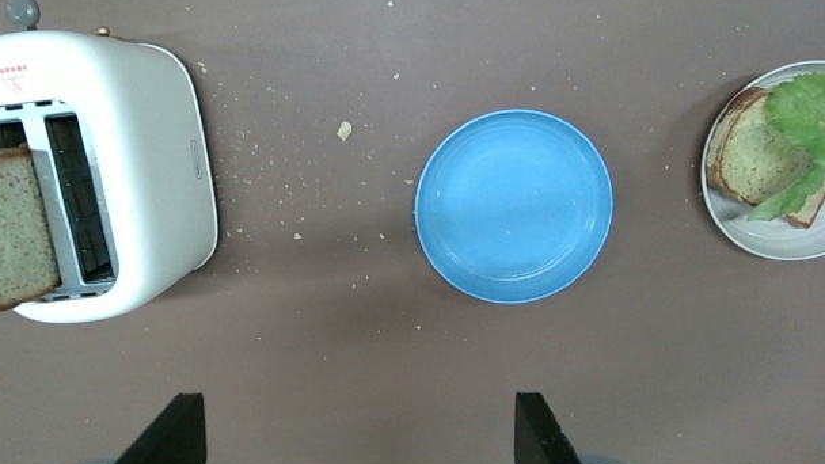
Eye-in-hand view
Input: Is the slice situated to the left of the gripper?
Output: yes
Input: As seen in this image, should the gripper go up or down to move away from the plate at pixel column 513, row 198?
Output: down
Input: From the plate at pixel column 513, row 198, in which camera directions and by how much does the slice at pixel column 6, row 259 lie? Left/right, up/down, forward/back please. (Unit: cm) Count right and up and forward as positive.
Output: [-39.0, -4.4, -18.2]
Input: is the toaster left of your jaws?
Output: yes
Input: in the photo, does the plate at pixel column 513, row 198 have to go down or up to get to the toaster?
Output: up
